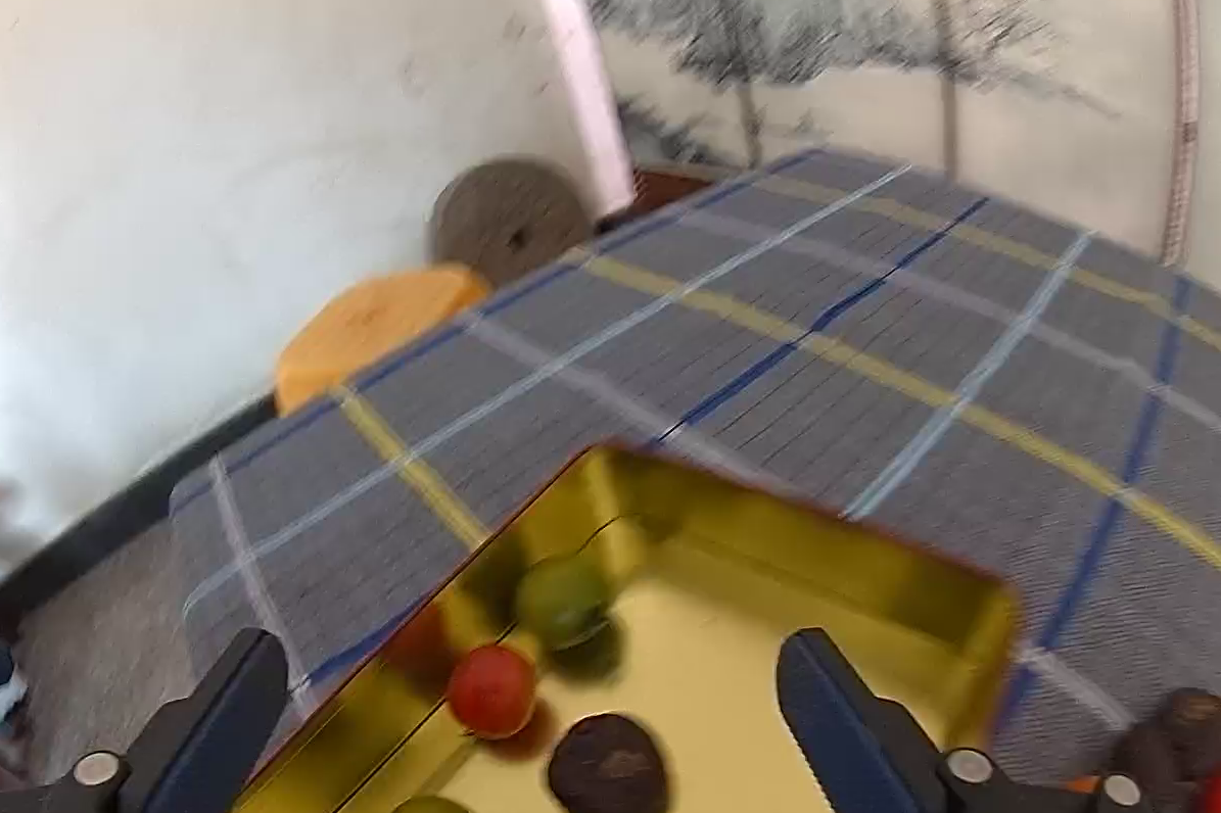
Q: How far from the camera would you say the red fruit at (492, 683) is?
A: ~7.9 inches.
Q: What's the actual width across the red fruit at (492, 683)?
A: ~1.2 inches.
Q: Is the grey plaid cloth or is the dark brown fruit at (606, 771) the farther one from the camera?
A: The grey plaid cloth.
Q: Tell me how far it is between the red fruit at (492, 683) and the dark brown fruit at (606, 771).
A: ~2.0 inches.
